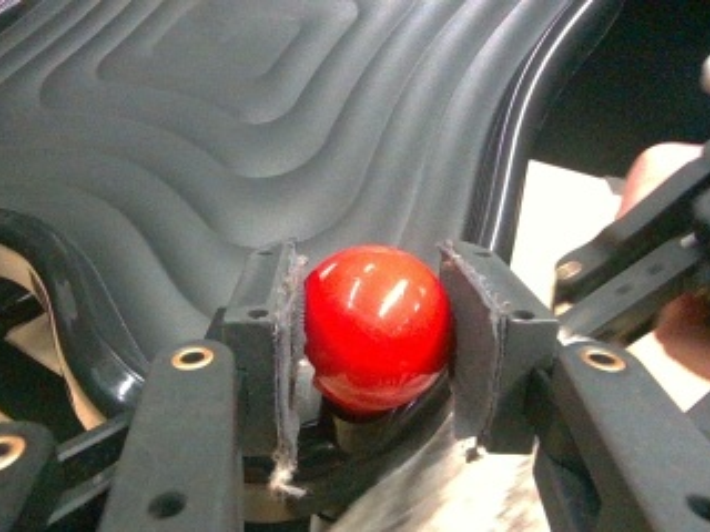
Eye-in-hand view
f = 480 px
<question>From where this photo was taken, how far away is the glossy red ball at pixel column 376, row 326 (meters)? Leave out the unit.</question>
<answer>0.090</answer>
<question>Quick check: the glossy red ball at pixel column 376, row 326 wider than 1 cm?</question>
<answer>Yes</answer>
